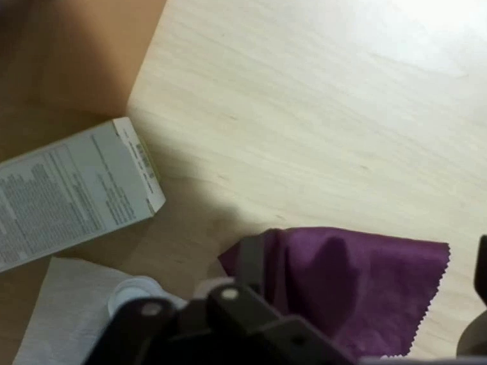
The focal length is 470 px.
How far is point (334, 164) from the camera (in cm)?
27.0
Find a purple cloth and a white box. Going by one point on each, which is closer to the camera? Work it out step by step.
Purple cloth: at (380, 285), depth ≈ 27.7 cm
White box: at (38, 206), depth ≈ 23.3 cm
Compare the depths: 23.3 < 27.7
Closer: white box
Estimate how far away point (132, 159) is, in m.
0.231
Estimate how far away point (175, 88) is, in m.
0.256
